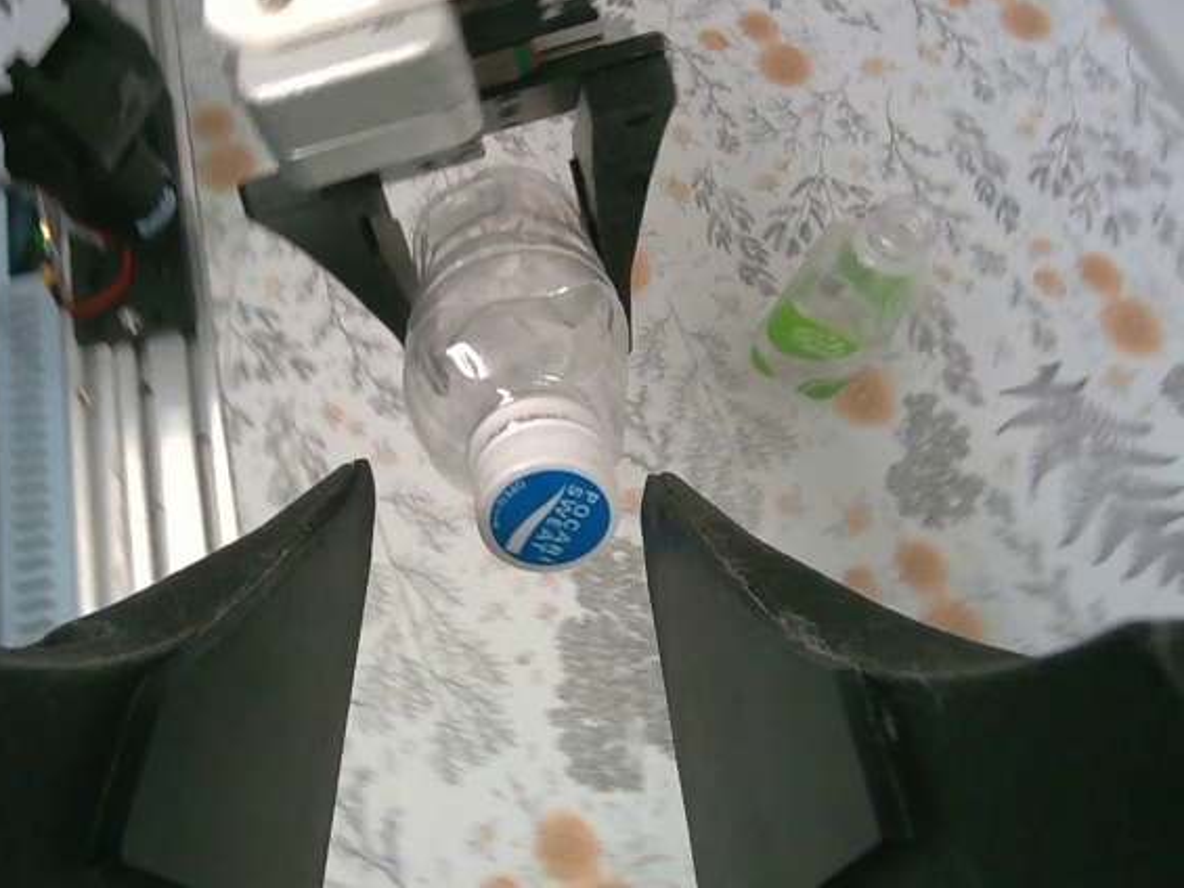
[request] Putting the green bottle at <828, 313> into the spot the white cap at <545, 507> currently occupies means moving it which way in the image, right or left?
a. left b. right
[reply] a. left
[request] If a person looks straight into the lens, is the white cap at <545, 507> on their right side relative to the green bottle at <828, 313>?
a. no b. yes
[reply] b. yes
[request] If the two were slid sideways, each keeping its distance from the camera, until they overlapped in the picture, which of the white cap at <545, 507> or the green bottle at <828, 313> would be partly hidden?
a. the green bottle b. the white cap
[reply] a. the green bottle
